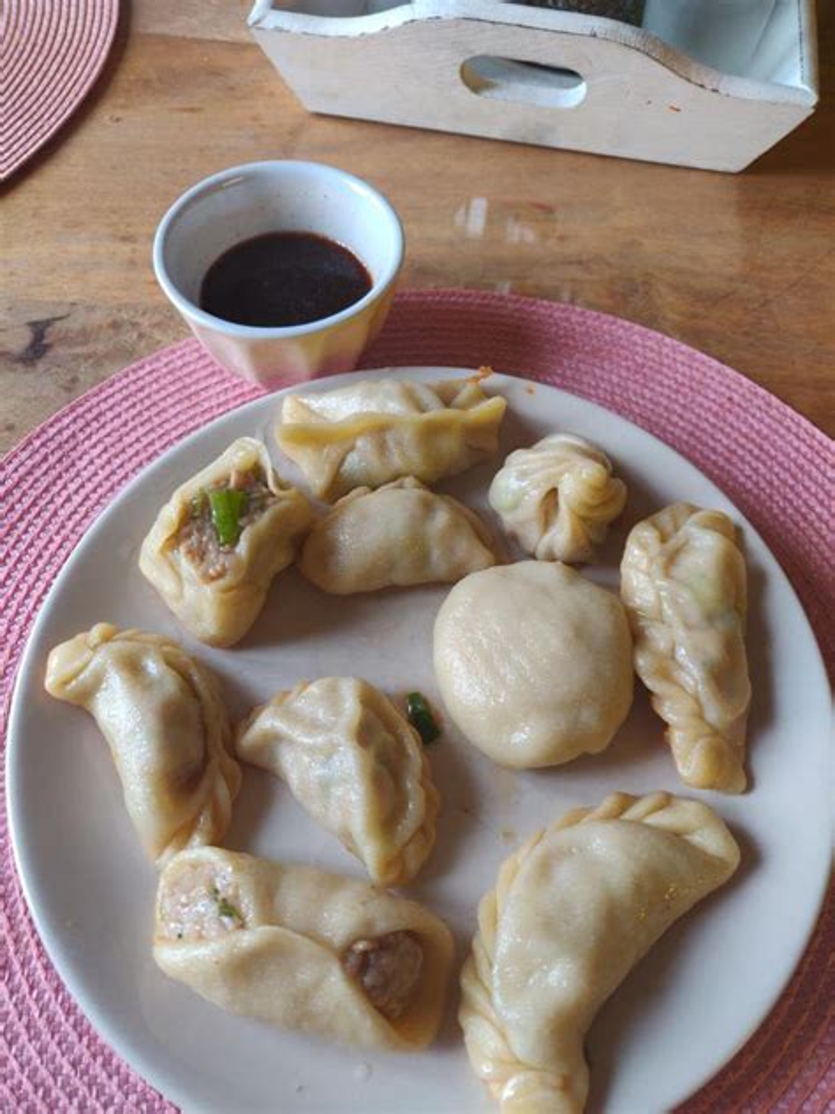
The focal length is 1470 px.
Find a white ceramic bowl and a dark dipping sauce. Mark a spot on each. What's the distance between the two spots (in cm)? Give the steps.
White ceramic bowl: pixel (272, 214), depth ≈ 61.4 cm
Dark dipping sauce: pixel (284, 281), depth ≈ 60.9 cm
Offset in the image plane ≈ 2.9 cm
Depth offset = 61.4 − 60.9 = 0.5 cm
Straight-line distance = √(offset in the image plane² + depth offset²) = √(2.9² + 0.5²) = 2.9 cm
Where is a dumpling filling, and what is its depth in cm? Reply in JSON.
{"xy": [222, 520], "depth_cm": 55.0}
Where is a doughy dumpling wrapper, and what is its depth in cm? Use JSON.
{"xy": [302, 947], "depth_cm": 48.9}
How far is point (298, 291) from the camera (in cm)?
60.5
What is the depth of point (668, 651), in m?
0.536
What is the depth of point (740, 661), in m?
0.534
